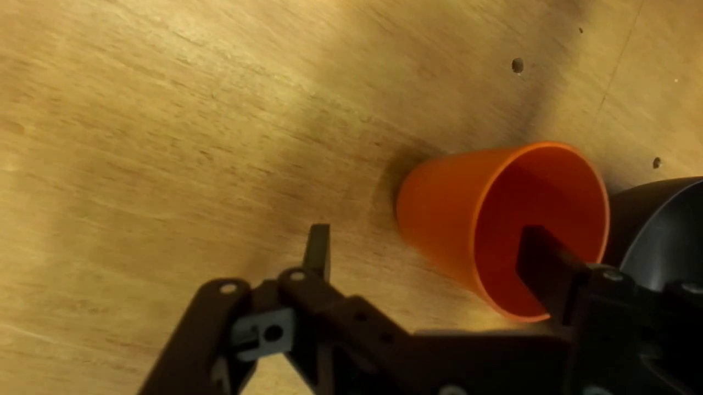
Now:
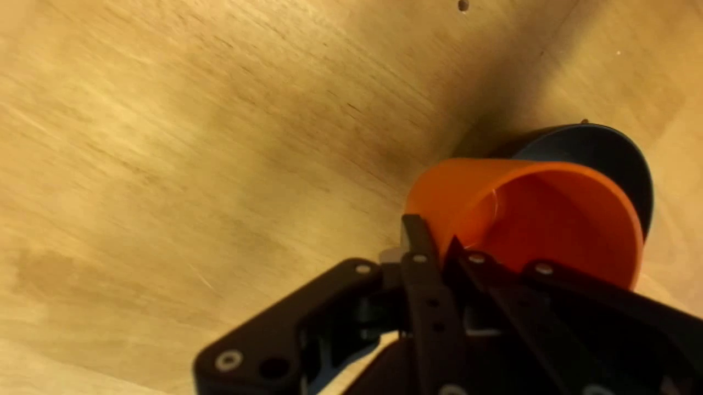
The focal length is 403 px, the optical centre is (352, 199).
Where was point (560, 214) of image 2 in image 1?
moved
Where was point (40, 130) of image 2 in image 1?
[37, 335]
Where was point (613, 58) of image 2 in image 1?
[672, 87]
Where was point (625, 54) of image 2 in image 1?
[683, 80]
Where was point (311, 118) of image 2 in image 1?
[373, 231]
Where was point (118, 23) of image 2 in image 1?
[124, 175]
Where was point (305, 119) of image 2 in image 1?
[366, 234]
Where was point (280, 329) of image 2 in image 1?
on the gripper
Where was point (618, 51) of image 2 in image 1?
[676, 79]
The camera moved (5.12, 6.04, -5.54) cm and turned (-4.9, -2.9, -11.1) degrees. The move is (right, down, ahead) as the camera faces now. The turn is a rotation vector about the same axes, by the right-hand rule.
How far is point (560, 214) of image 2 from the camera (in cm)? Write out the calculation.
Same point in image 1: it moved, so can't triangulate
Depth ~ 19.9 cm
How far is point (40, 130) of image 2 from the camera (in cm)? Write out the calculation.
Same point in image 1: (37, 335)
Lens distortion: small
Corrected for the turn = (37, 335) rotated by (4.9, 2.9, 11.1) degrees = (58, 236)
Shift in y = 236 - 130 = 106 px
Pixels from centre = 236 - 199 = 37 px
Depth = (focal length * move down - pixels from centre * move ahead) / shift = (403 * 6.04 - 37 * (-5.54)) / 106 = (2434.12 - (-204.98)) / 106 = 2639.1 / 106 = 24.9 cm
